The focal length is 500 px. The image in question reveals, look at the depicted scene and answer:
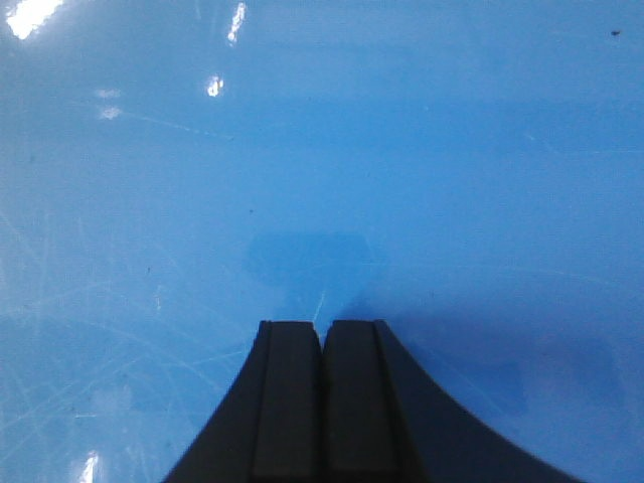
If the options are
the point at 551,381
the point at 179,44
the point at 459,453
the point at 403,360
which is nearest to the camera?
the point at 459,453

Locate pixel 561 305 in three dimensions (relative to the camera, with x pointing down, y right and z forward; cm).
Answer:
(2.2, 6.6, 13.8)

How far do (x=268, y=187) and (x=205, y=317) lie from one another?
0.042 metres

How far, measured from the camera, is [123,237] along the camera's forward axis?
14.8 centimetres

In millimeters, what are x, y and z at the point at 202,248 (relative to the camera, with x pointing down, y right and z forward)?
(7, -35, 146)

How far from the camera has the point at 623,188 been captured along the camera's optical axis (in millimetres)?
142

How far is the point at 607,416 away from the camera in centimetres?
13.3

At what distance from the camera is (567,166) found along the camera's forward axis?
144 mm

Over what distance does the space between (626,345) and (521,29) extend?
0.313 ft

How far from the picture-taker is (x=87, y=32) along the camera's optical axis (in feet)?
0.520

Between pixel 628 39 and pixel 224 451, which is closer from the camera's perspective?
pixel 224 451

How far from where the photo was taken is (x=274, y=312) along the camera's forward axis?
0.143m

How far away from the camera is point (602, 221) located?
141 millimetres

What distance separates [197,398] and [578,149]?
0.129 metres

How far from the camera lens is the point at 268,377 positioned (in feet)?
0.284

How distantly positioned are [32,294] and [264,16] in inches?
4.26

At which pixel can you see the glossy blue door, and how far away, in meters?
[322, 151], 0.150 meters

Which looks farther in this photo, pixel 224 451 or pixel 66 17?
pixel 66 17
